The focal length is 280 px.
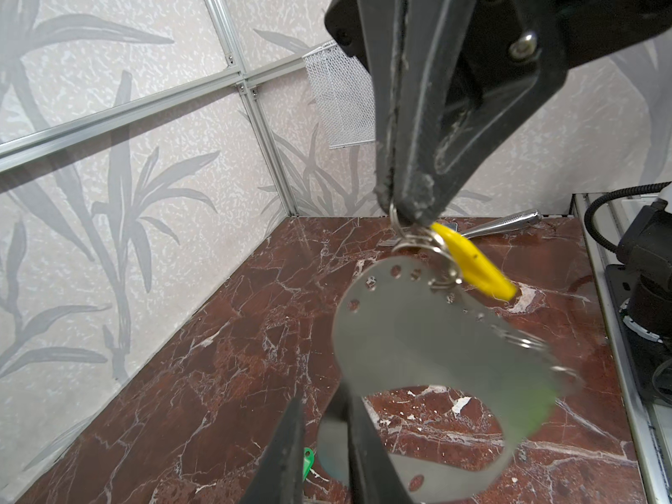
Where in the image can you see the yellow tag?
(471, 263)

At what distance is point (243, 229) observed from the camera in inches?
31.46

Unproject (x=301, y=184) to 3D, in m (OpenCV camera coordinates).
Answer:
(-0.109, -0.199, 0.882)

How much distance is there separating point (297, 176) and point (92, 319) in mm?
597

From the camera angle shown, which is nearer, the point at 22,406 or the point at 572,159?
the point at 22,406

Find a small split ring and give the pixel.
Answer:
(416, 238)

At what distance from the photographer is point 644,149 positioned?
1.695 feet

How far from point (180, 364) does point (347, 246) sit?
0.411m

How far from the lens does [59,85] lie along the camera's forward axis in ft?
1.477

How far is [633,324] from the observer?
0.349 metres

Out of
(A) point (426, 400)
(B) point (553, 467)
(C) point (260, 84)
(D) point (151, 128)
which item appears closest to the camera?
(B) point (553, 467)

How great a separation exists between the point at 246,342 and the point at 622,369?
0.527 meters

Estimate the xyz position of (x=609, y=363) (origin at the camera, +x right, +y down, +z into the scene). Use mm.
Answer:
(319, 122, 344)

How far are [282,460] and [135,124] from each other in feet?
2.232

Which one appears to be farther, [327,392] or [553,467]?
[327,392]

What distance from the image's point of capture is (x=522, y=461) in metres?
0.296

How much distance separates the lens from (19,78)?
410mm

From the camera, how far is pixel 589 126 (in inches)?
20.80

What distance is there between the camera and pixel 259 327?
0.543 metres
